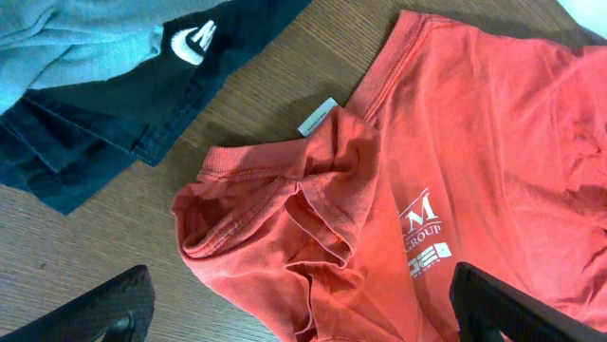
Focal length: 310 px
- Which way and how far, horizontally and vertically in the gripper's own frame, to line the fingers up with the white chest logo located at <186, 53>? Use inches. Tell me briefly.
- It's 2 in left and 2 in up.
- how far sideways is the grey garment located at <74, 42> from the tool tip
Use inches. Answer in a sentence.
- Compared with the fingertips, the grey garment located at <74, 42> sits off to the side by 3 in left.
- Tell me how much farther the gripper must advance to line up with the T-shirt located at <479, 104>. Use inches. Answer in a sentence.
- Measured along the approach axis, the fingertips are short of the T-shirt located at <479, 104> by 7 in.
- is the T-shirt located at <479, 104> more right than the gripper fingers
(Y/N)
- Y.
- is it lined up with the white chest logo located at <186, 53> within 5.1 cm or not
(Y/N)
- N.
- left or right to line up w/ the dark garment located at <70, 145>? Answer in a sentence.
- Measured against the claw, the dark garment located at <70, 145> lies left.
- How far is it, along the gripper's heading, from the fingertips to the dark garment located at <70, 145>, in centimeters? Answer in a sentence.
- The approach depth from the fingertips to the dark garment located at <70, 145> is about 7 cm.
